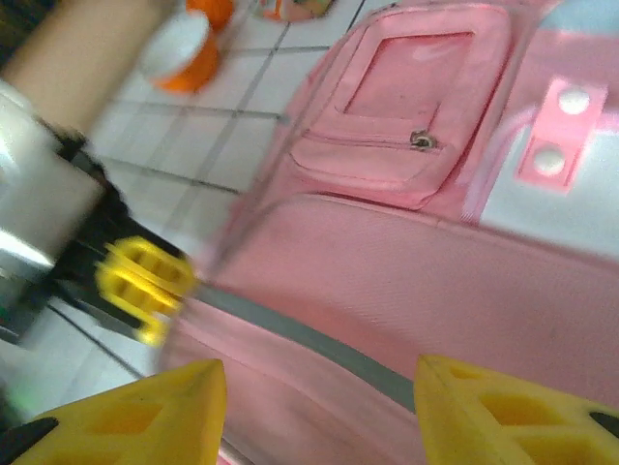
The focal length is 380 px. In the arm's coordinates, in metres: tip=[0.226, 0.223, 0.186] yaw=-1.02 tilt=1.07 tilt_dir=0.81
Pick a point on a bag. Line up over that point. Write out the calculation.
Bag: pixel (415, 262)
Going straight down, the gripper lands at: (407, 414)
Gap right in the image ≈ 0.014 m
Gap up in the image ≈ 0.067 m
Image right, in the arm's axes = (cos(yaw), sin(yaw)) = (cos(-1.02), sin(-1.02)) = (0.523, -0.852)
Image up, in the arm's axes = (-sin(yaw), cos(yaw)) = (0.852, 0.523)
Move = gap right × image right + gap up × image up = 0.014 × (0.523, -0.852) + 0.067 × (0.852, 0.523) = (0.064, 0.023) m
Goal = tip + move = (0.226, 0.223) + (0.064, 0.023) = (0.290, 0.246) m
Length of the move = √(0.064² + 0.023²) = 0.068 m
Lined up before the move (within 0.02 m)? 0.068 ≥ 0.02, so no
